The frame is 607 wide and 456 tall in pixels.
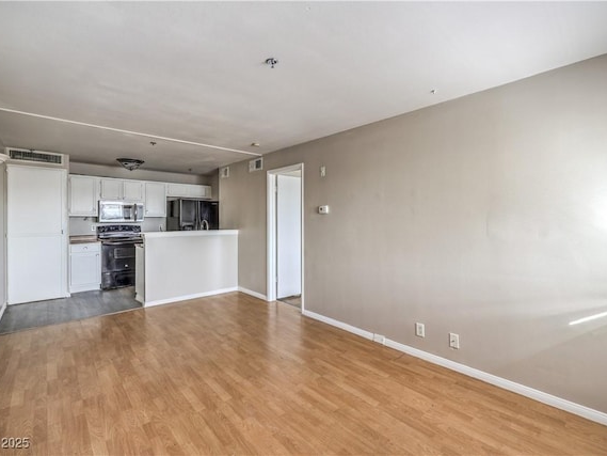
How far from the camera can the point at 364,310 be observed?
359 cm

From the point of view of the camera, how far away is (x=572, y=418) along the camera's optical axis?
2087 millimetres

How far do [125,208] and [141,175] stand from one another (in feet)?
3.07

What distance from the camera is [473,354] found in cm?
265

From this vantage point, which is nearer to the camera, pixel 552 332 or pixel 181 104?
pixel 552 332

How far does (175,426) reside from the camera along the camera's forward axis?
2.07 meters

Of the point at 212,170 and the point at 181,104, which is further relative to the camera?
the point at 212,170

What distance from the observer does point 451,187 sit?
2.78m

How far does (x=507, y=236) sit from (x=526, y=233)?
0.44 feet

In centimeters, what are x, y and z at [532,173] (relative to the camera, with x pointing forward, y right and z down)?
(230, 174, -41)

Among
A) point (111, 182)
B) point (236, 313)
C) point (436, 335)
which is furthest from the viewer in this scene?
point (111, 182)

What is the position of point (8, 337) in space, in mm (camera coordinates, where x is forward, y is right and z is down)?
(3578, -3345, 1246)

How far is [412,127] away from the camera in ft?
10.0

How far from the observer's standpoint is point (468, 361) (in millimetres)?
2679

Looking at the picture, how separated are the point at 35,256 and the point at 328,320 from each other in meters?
4.72

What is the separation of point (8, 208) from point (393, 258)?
5611 millimetres

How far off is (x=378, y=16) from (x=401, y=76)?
772 millimetres

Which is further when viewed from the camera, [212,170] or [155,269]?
[212,170]

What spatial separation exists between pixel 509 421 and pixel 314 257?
2.69 meters

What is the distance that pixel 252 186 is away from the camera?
5.44 meters

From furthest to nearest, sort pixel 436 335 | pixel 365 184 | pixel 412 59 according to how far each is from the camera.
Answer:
1. pixel 365 184
2. pixel 436 335
3. pixel 412 59

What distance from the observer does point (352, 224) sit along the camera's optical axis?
371 centimetres

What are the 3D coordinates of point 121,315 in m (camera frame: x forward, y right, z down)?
(4.40, -2.56, 1.23)
